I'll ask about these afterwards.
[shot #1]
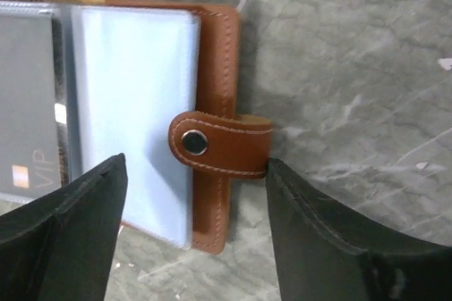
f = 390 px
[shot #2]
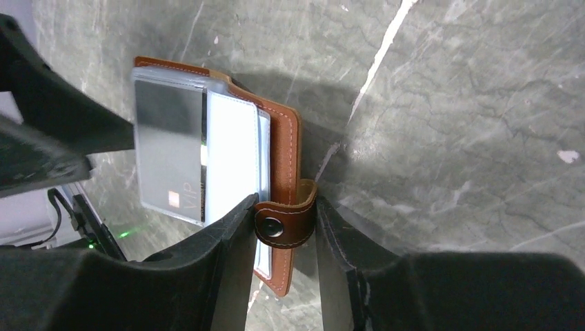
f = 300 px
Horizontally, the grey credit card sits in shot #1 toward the left.
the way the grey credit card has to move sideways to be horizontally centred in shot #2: right.
